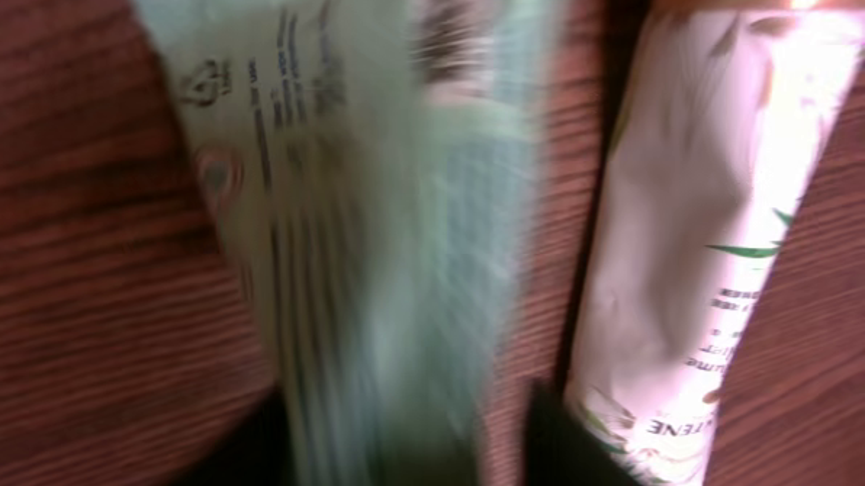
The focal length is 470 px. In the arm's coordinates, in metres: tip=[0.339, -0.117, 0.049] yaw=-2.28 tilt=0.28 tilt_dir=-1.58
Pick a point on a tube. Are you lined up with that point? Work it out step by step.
Tube: at (746, 52)
Where the gripper would land: (358, 292)
Gap right in the image ≈ 0.083 m
Gap up in the image ≈ 0.070 m
Image right, in the arm's axes = (cos(yaw), sin(yaw)) = (cos(-2.28), sin(-2.28)) = (-0.651, -0.759)
Image up, in the arm's axes = (-sin(yaw), cos(yaw)) = (0.759, -0.651)
Move = gap right * image right + gap up * image up = 0.083 * (-0.651, -0.759) + 0.070 * (0.759, -0.651) = (-0.001, -0.109) m
Goal = tip + move = (0.339, -0.117) + (-0.001, -0.109) = (0.338, -0.226) m
Length of the move = sqrt((-0.001)^2 + (-0.109)^2) = 0.109 m
Lined up (within 0.02 m)? 0.109 >= 0.02, so no
